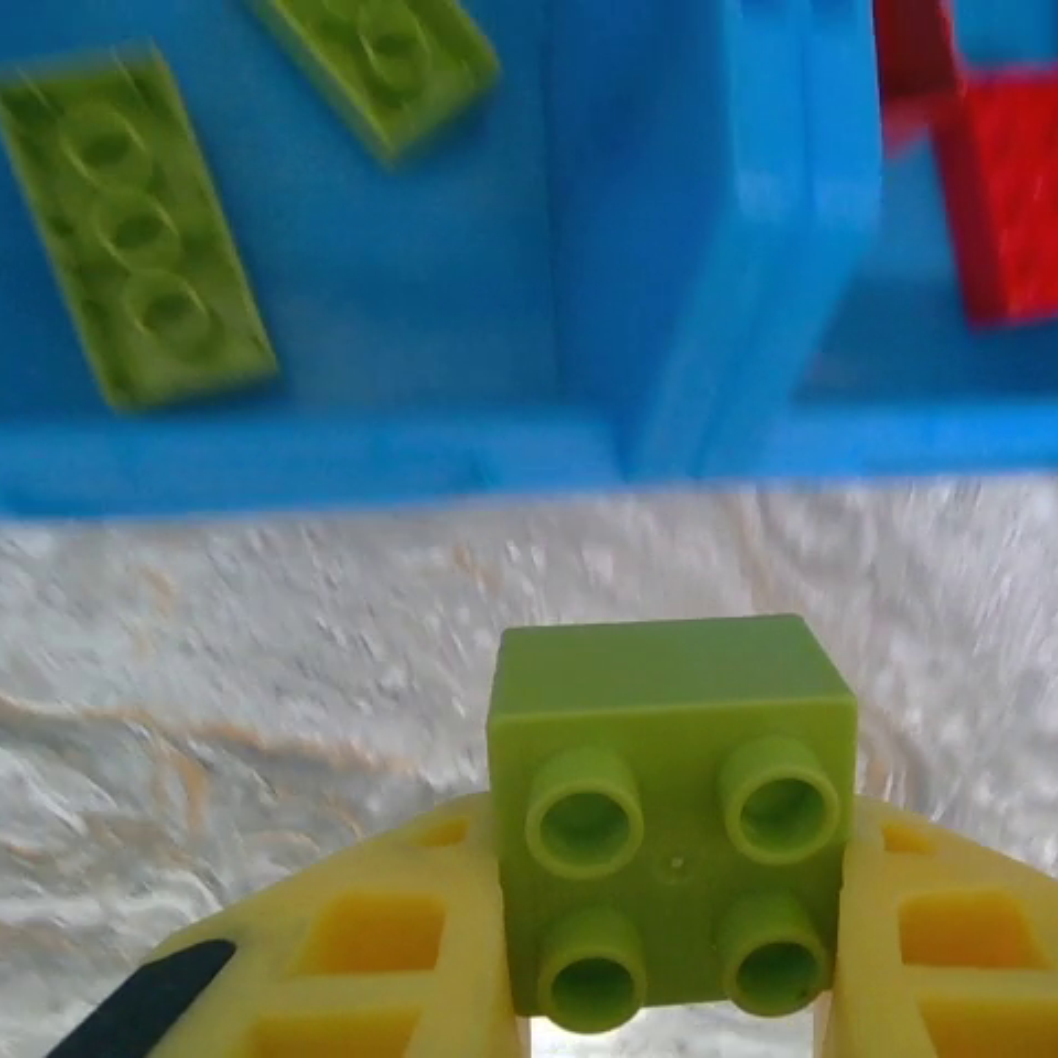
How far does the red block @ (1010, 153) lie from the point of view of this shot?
It's roughly 9.0 in from the lens.

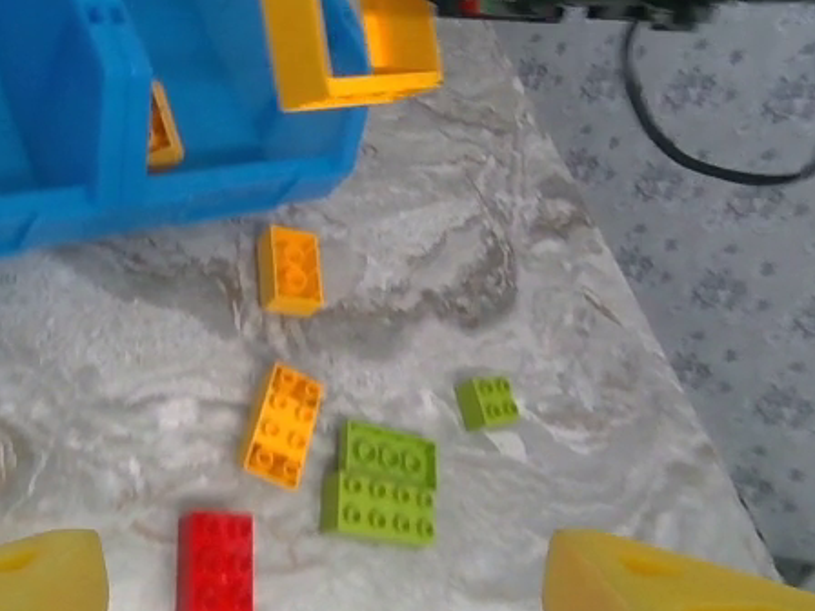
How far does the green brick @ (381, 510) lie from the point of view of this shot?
It's roughly 15.4 in from the lens.

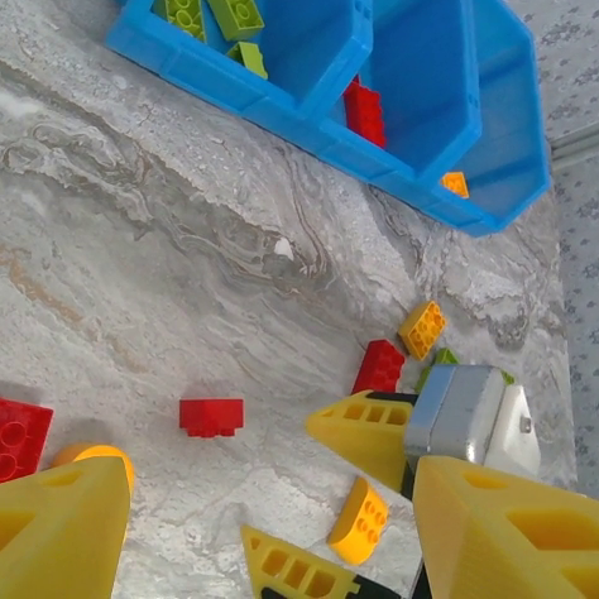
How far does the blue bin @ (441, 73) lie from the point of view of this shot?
It's roughly 18.6 in from the lens.

